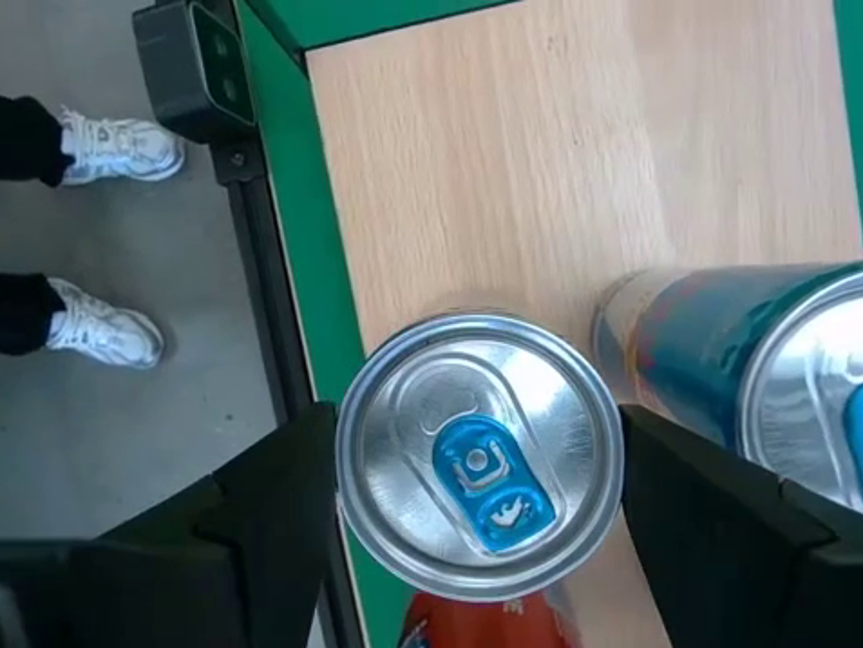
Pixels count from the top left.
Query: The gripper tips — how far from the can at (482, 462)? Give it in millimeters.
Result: 21 millimeters
